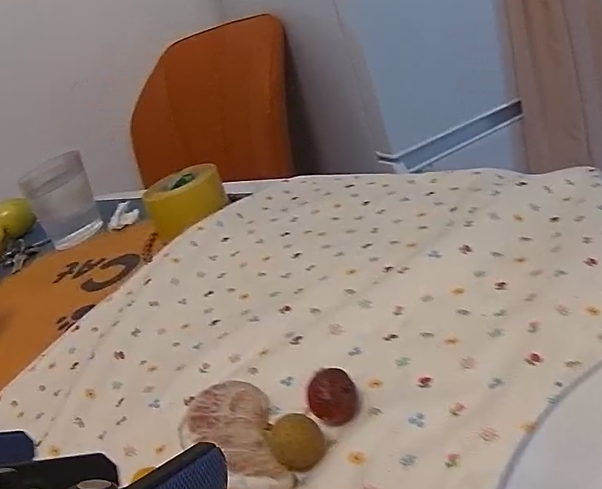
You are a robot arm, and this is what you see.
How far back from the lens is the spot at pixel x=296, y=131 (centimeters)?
126.0 centimeters
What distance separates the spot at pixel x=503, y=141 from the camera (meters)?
1.146 meters
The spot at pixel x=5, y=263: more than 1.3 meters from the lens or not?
Nope
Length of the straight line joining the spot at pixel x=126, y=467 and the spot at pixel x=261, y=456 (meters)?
0.091 meters
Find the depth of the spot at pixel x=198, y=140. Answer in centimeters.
130.4 centimeters
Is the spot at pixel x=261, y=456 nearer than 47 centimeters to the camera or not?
Yep
